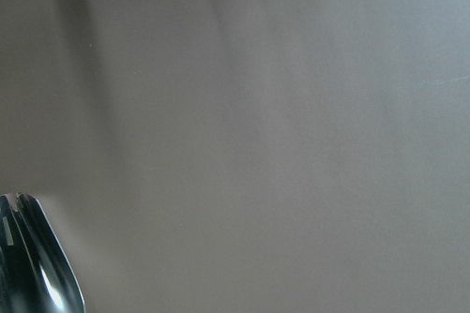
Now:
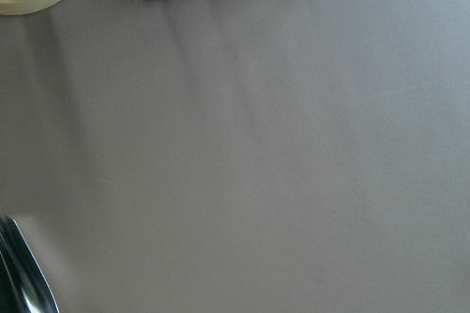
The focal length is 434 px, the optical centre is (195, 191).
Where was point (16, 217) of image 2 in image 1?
[38, 196]
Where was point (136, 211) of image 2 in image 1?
[166, 195]
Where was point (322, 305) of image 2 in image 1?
[356, 303]
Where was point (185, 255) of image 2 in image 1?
[215, 244]
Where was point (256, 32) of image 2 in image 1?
[302, 9]
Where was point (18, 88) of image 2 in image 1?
[44, 57]
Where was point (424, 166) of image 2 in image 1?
out of view
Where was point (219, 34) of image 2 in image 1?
[262, 9]
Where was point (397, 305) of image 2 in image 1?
[434, 305]
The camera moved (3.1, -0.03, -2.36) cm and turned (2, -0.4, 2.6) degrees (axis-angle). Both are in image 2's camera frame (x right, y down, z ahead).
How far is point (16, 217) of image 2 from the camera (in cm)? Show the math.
In image 1: (38, 196)
Lens distortion: small
With the camera's turn undone = (38, 196) rotated by (-2, 0.4, -2.6) degrees = (42, 218)
Shift in x = 42 - 16 = 26 px
Pixels from centre = 42 - 195 = -153 px
Depth = (focal length * move right - pixels from centre * move ahead) / shift = (434 * 3.1 - (-153) * (-2.36)) / 26 = (1345.4 - 361.08) / 26 = 984.32 / 26 = 37.9 cm
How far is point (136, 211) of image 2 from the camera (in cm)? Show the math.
In image 1: (166, 195)
Lens distortion: small
With the camera's turn undone = (166, 195) rotated by (-2, 0.4, -2.6) degrees = (170, 211)
Shift in x = 170 - 136 = 34 px
Pixels from centre = 170 - 195 = -25 px
Depth = (focal length * move right - pixels from centre * move ahead) / shift = (434 * 3.1 - (-25) * (-2.36)) / 34 = (1345.4 - 59) / 34 = 1286.4 / 34 = 37.8 cm
